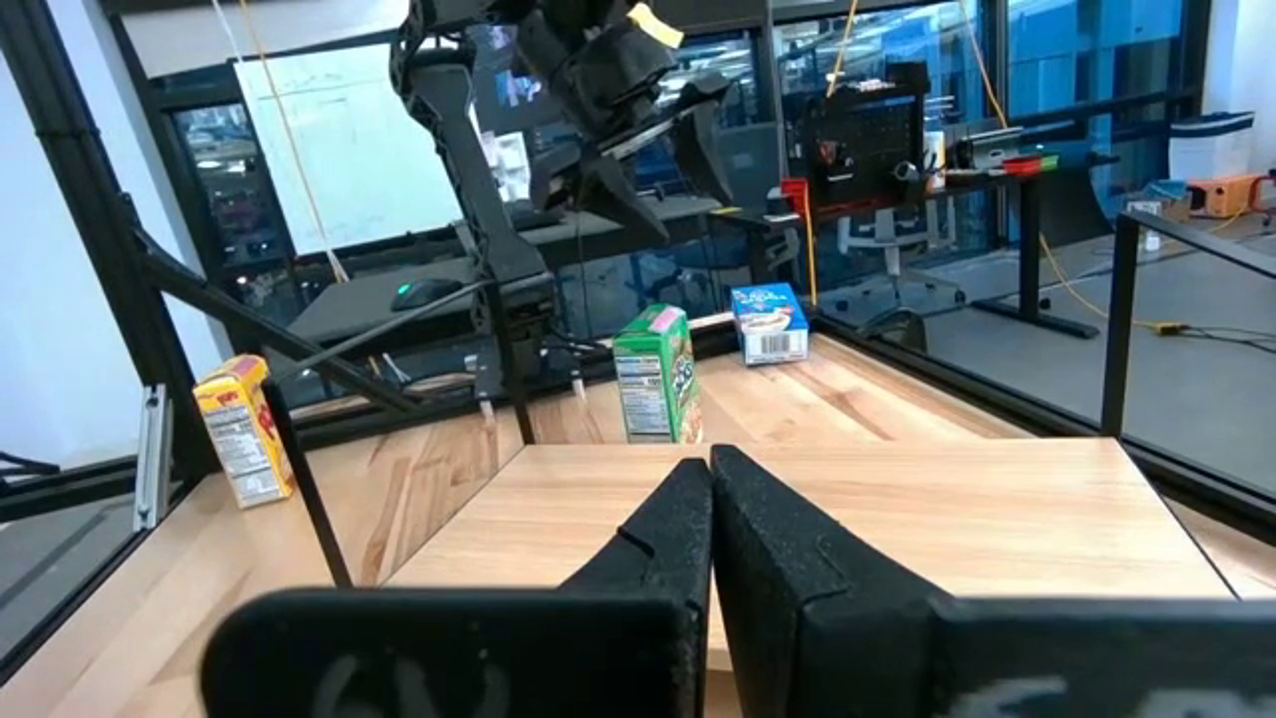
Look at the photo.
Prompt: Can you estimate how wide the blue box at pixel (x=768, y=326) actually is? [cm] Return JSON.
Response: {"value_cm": 7.4}

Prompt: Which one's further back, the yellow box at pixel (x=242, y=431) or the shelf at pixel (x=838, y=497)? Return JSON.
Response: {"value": "yellow box"}

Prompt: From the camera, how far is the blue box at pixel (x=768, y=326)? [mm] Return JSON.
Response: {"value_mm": 716}

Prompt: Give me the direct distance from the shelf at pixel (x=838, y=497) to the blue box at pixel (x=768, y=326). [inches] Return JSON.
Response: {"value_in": 14.1}

